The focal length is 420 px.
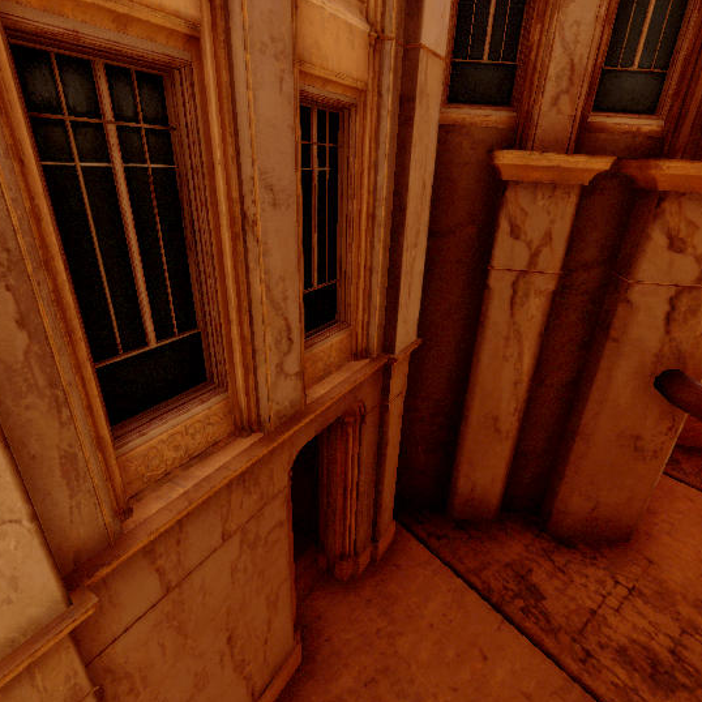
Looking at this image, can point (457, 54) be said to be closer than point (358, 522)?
Yes

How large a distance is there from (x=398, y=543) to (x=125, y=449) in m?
6.86

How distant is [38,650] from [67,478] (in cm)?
99

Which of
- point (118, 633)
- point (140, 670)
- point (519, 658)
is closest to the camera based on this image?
point (118, 633)

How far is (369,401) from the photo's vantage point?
652cm

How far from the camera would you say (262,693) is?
19.1 feet

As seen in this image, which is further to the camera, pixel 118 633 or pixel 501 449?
pixel 501 449

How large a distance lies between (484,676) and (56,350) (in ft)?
24.7

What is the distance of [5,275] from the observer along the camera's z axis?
7.46 feet

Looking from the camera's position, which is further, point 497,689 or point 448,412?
point 448,412

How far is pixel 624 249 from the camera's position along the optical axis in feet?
22.3

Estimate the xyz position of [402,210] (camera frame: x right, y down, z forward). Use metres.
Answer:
(0.70, -1.84, 5.51)

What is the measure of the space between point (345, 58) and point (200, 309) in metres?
2.93

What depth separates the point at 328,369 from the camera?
5698 millimetres

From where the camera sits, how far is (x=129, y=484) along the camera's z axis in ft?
11.5

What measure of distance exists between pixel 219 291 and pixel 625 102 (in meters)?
6.84

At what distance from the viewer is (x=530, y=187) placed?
6424 millimetres

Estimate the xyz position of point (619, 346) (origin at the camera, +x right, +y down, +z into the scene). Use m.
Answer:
(4.68, -0.08, 6.97)

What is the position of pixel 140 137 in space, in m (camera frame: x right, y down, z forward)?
(-1.48, -1.51, 3.12)

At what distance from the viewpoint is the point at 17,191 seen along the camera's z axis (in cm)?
225

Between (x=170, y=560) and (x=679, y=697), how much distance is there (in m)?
7.97

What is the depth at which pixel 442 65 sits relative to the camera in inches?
211

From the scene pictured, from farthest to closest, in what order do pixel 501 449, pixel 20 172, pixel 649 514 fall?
pixel 649 514, pixel 501 449, pixel 20 172
